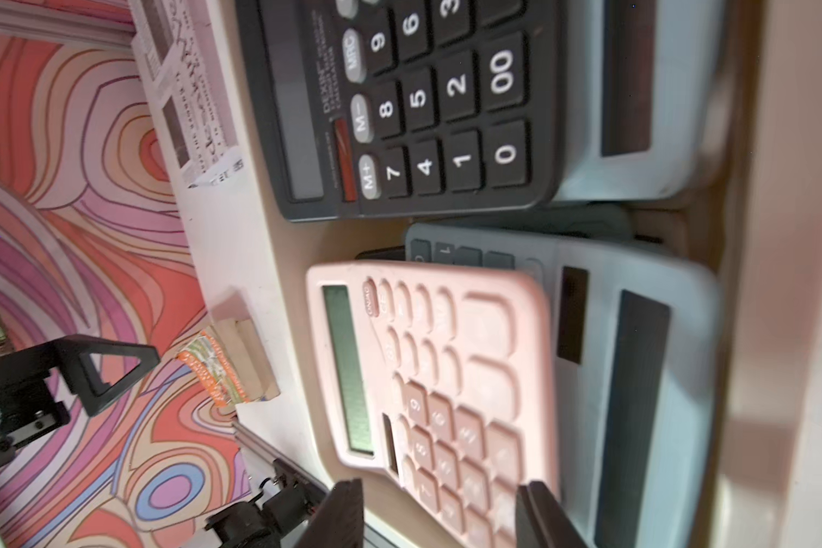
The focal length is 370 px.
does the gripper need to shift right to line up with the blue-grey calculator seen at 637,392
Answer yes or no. yes
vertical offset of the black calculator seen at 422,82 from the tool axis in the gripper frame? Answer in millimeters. The TCP, moving up or down in the end effector's frame to center on the black calculator seen at 422,82, needs to go 93 mm up.
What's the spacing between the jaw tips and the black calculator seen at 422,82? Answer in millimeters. The fingertips are 127 mm from the black calculator seen at 422,82.
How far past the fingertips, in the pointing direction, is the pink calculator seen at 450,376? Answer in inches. 2.6 in forward.
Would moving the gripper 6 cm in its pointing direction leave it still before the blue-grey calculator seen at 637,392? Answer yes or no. no
